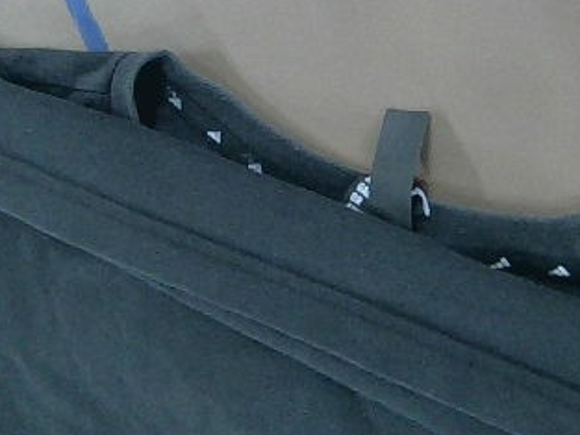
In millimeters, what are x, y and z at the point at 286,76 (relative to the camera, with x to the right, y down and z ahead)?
(-1, -51, 308)

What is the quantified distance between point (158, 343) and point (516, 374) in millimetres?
147

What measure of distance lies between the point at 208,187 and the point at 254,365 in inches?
2.89

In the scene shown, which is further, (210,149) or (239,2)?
(210,149)

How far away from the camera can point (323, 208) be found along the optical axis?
0.991ft

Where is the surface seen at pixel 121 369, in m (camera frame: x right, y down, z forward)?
(-0.071, 0.064, 0.369)

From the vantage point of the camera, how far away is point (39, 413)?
15.73 inches

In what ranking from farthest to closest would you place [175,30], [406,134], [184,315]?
1. [184,315]
2. [175,30]
3. [406,134]

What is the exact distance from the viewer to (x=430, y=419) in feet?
0.987

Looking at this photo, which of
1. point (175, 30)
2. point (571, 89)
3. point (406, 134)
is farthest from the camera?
point (175, 30)

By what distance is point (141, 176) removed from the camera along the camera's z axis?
32.4 cm

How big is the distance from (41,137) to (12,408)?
14.2 cm

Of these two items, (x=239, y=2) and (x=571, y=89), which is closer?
(x=571, y=89)

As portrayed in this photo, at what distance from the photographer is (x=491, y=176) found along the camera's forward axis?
0.288 metres

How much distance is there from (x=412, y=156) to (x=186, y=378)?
135 millimetres

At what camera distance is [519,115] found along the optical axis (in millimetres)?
279

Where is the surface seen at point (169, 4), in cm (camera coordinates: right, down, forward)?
(-4.6, -8.1, 32.1)

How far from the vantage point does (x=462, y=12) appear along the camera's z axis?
27.7 cm

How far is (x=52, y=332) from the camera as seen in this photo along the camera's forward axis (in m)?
0.383

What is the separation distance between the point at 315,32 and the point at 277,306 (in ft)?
0.323

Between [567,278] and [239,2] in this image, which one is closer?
[567,278]

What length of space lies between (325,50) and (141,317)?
137 millimetres

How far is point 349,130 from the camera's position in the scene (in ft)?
0.999
